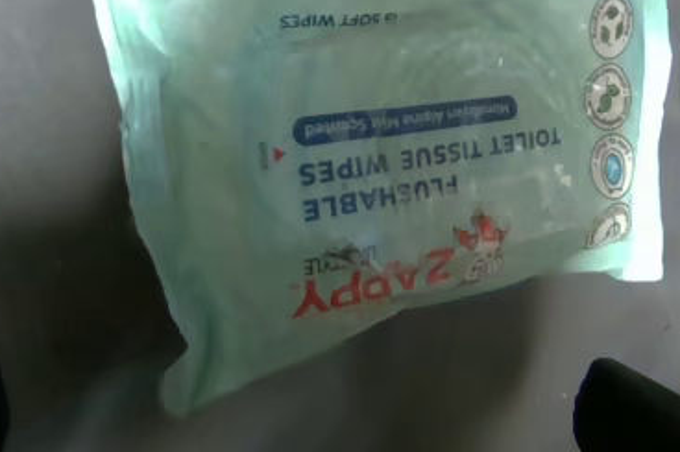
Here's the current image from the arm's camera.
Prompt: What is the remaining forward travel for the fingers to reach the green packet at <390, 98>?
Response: 3 centimetres.

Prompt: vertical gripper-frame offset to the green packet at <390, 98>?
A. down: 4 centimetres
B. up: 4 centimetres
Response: B. up: 4 centimetres

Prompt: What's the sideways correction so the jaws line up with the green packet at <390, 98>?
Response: Right: 2 centimetres.

